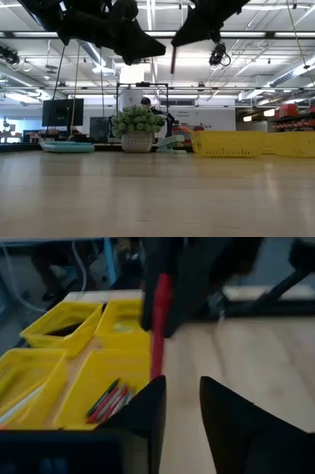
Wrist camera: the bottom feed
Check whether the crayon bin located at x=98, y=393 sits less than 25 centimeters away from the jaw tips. No
